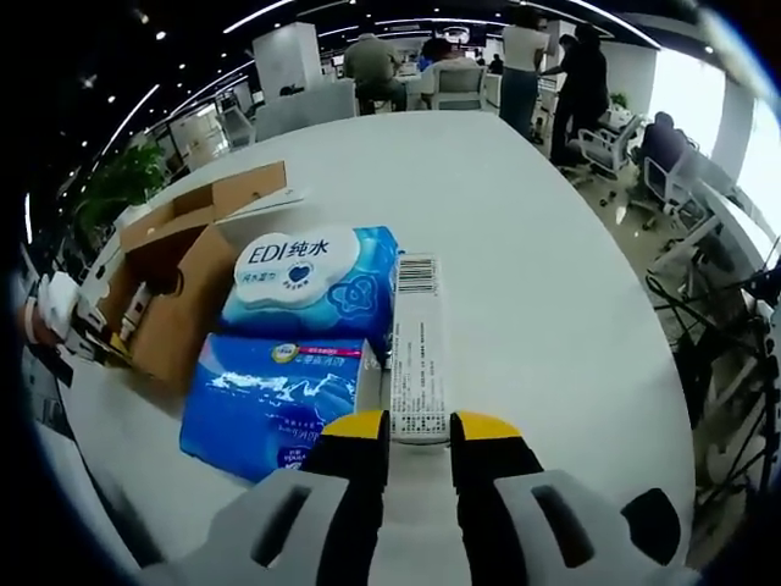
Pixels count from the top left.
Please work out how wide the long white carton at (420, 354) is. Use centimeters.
Around 2.5 cm

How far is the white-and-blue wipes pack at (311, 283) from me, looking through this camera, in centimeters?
Around 15.8 cm

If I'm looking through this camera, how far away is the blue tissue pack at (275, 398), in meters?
Around 0.115 m

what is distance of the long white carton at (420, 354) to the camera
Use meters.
Around 0.121 m

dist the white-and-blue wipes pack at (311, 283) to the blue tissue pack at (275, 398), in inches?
Around 3.0 in

